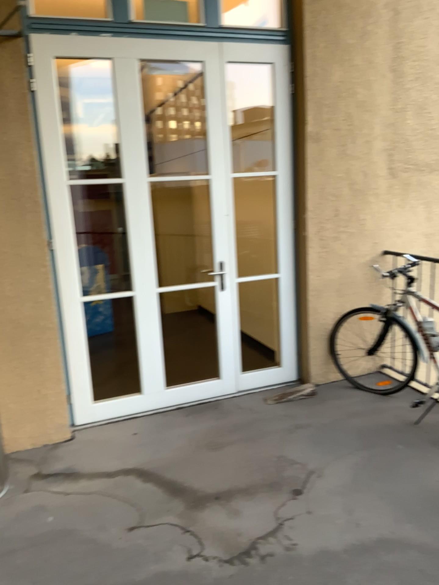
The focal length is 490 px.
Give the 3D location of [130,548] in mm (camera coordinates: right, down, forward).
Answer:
(-403, 1201, 2244)

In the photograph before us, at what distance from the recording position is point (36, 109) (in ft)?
9.92

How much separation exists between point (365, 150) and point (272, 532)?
2.79 m

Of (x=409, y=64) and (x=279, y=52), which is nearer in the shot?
(x=279, y=52)

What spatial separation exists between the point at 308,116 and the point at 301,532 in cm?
273

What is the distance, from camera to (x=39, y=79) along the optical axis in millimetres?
3010

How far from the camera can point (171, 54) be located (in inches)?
130

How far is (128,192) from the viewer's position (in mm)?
3262

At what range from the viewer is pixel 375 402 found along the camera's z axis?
354cm

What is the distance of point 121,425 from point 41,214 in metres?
1.54

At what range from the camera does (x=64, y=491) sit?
2.71m

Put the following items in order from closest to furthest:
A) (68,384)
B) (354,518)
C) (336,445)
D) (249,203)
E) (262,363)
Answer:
(354,518)
(336,445)
(68,384)
(262,363)
(249,203)

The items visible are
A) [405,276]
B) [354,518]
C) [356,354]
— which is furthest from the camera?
[356,354]

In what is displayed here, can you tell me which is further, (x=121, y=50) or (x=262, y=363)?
(x=262, y=363)

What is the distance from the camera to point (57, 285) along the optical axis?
316 cm

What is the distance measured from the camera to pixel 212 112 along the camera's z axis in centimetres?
348

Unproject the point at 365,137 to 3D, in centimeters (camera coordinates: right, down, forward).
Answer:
(113, -114, 375)

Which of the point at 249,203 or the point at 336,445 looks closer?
the point at 336,445

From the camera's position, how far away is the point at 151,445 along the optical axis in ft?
10.3

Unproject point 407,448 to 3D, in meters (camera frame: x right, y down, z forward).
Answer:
(1.12, 0.97, 2.93)

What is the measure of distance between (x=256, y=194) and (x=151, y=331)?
6.48ft

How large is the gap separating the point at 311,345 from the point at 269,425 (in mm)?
844

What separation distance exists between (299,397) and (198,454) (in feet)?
3.45
